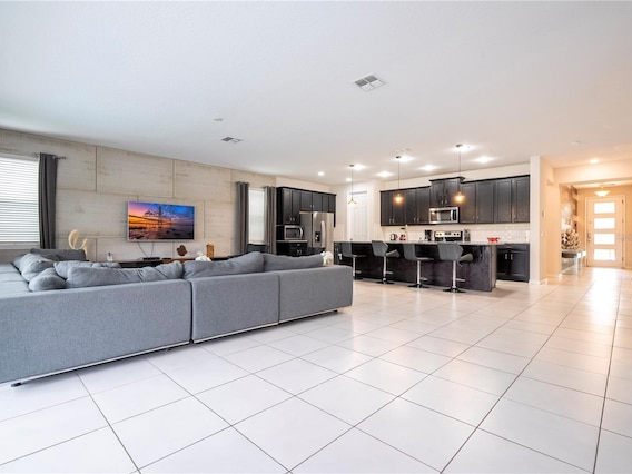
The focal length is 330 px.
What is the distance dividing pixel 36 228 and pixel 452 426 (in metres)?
6.73

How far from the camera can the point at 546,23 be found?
277 cm

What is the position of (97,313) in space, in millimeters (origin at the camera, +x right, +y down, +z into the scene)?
(-1682, 585, 2458)

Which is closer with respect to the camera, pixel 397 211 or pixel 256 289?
pixel 256 289

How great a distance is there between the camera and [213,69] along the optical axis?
338 cm

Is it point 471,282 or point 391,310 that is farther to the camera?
point 471,282

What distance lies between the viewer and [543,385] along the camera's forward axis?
7.87ft

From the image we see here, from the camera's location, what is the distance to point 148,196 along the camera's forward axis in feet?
22.7

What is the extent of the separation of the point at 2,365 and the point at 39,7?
2.62 meters

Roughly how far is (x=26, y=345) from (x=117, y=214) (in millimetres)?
4865

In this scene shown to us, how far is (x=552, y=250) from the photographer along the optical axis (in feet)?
28.6

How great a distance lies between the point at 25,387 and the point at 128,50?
9.53 feet

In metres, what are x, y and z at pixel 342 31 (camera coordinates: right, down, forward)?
(0.21, -1.73, 2.79)

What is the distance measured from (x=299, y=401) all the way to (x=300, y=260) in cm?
213

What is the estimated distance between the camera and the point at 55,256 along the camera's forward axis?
16.2 feet

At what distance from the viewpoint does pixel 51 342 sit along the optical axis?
226 centimetres

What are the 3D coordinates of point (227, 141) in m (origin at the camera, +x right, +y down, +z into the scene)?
(-1.64, -1.75, 6.01)

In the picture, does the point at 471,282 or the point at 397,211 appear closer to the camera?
the point at 471,282

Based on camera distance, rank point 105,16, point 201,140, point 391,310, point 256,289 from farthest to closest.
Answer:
1. point 201,140
2. point 391,310
3. point 256,289
4. point 105,16

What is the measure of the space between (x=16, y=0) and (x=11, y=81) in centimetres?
168

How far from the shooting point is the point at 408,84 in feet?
12.3

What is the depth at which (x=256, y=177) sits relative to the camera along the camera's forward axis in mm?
8961

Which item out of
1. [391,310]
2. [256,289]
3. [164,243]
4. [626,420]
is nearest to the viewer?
[626,420]
